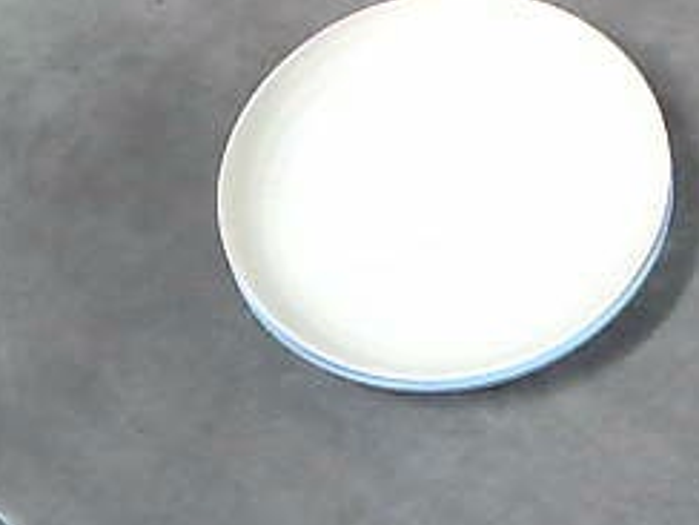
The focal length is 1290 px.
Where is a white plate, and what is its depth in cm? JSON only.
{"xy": [448, 176], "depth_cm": 59.0}
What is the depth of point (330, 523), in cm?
50.7
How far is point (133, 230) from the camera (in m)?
0.62
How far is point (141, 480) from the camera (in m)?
0.54
